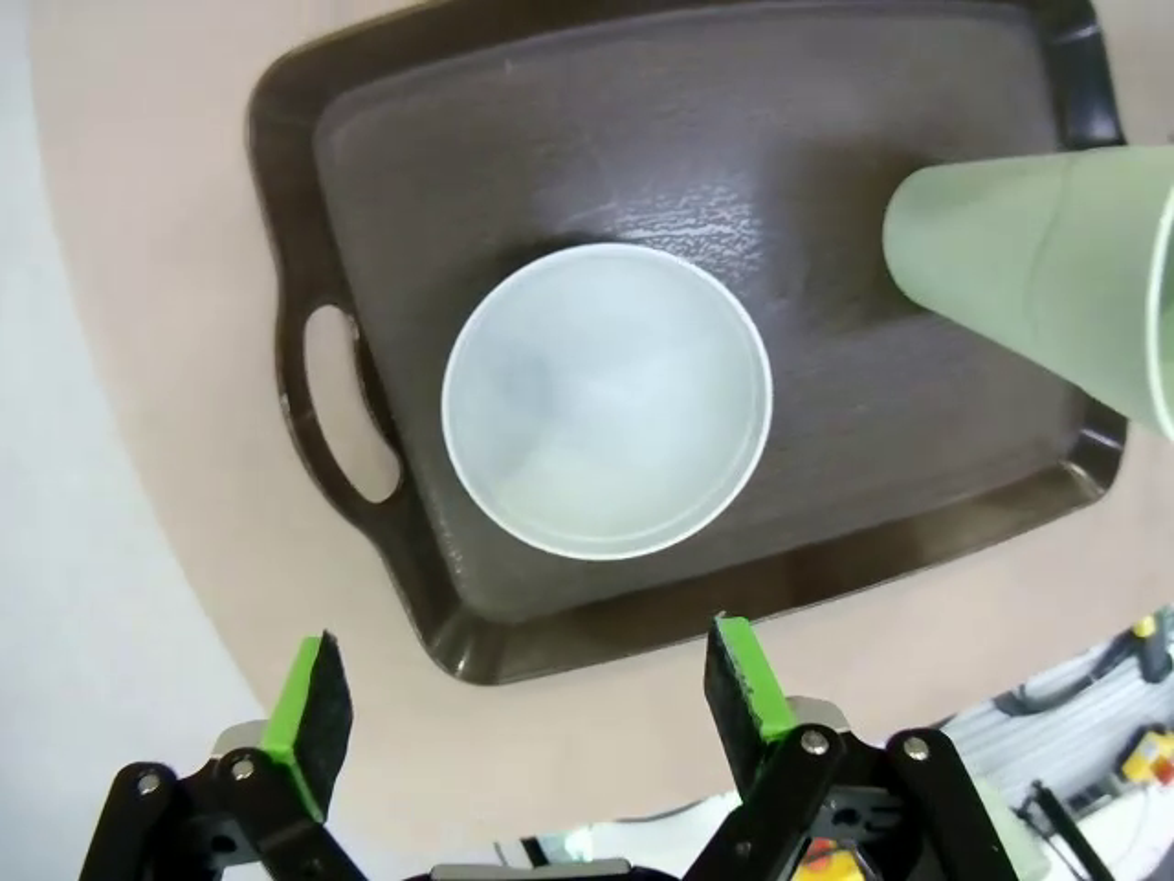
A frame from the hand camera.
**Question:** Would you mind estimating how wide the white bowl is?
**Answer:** Roughly 11.5cm.

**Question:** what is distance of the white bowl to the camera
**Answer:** I'd estimate 26.7cm.

